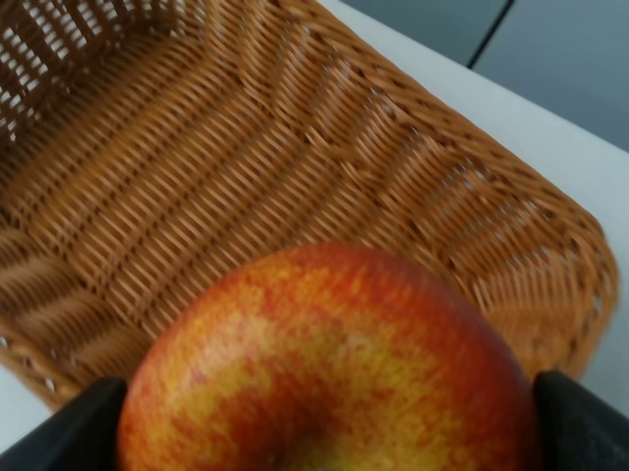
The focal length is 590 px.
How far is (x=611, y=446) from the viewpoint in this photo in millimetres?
88

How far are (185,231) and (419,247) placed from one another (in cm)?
12.4

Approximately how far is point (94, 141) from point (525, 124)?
0.804 ft

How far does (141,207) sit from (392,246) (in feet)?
0.44

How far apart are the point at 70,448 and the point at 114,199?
0.24 m

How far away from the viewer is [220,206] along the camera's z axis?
313 millimetres

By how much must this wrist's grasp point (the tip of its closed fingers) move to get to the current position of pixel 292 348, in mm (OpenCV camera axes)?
(-8, -14, -31)

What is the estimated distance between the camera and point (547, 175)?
343 millimetres

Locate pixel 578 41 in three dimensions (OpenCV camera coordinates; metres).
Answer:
(0.195, -0.147, 0.442)

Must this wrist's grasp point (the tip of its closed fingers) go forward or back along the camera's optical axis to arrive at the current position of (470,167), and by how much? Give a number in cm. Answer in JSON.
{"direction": "forward", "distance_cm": 15.7}

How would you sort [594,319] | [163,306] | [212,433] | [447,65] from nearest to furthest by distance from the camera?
[212,433], [594,319], [163,306], [447,65]

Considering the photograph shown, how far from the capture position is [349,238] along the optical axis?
1.031 ft

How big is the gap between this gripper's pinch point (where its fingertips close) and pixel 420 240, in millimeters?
207

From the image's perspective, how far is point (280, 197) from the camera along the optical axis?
317mm

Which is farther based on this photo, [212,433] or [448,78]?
[448,78]

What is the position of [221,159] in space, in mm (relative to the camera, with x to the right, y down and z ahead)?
(-50, -44, 320)

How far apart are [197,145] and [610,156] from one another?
0.24 meters

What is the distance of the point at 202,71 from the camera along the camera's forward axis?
0.33 m

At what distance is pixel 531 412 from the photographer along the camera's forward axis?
0.10 metres

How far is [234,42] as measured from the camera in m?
0.32

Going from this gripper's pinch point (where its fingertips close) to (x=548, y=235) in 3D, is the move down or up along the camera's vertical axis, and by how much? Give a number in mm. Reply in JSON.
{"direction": "up", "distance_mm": 33}

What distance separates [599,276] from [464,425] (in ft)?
0.63

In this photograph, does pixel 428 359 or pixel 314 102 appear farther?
pixel 314 102

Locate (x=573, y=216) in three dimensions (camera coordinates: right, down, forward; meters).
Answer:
(0.114, -0.011, 0.262)

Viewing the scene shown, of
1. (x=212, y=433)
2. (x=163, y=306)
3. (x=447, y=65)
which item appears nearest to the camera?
(x=212, y=433)

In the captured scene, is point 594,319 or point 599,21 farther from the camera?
point 599,21

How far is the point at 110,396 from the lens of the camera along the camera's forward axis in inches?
4.12
